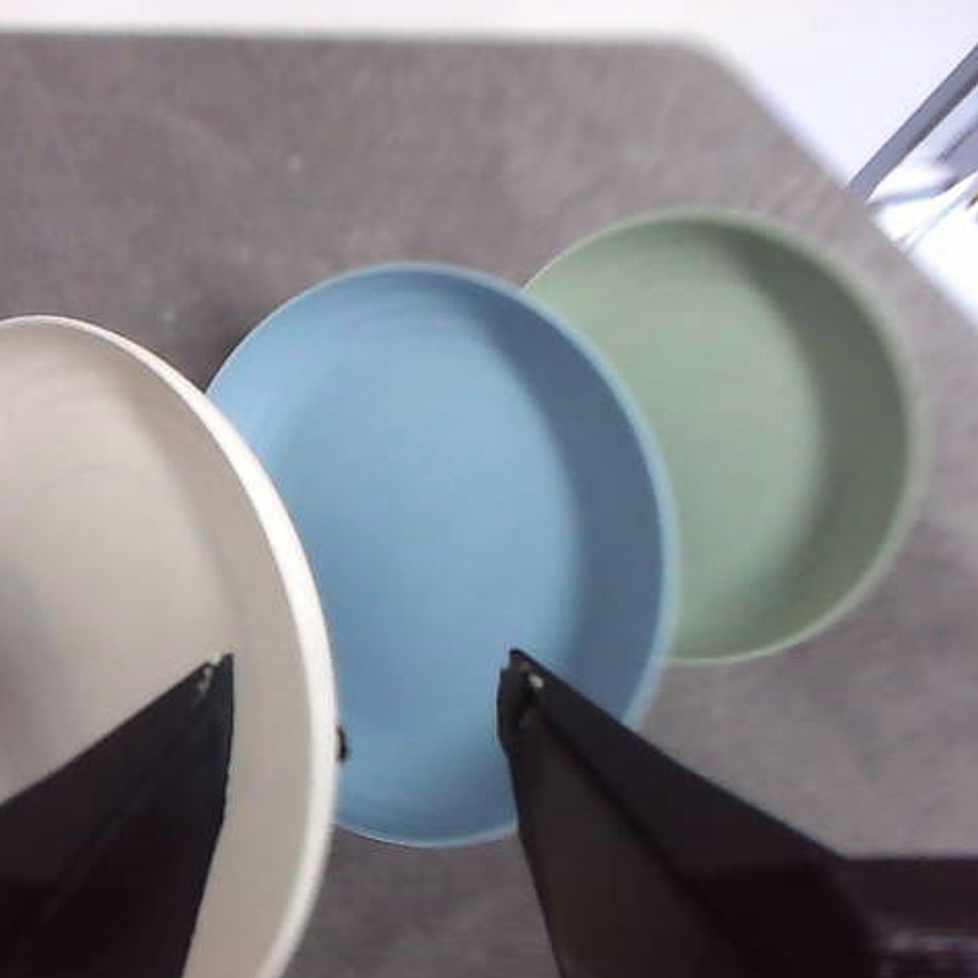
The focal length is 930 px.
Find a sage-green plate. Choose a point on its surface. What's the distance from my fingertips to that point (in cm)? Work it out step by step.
Where the fingertips would meet: pixel (369, 684), depth: about 13.3 cm
Sage-green plate: pixel (758, 365), depth: about 41.9 cm
Forward = object depth - fingertip depth = 41.9 - 13.3 = 28.6 cm
Right of the fingertips: about 17.4 cm
Down from the fingertips: about -8.5 cm
Straight-line distance = sqrt(forward^2 + right^2 + down^2) = sqrt(28.6^2 + 17.4^2 + (-8.5)^2) = 34.5 cm
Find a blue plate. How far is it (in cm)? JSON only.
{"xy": [451, 447], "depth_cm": 34.5}
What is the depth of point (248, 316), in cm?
51.4
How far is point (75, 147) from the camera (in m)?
0.539
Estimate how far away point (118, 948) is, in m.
0.088
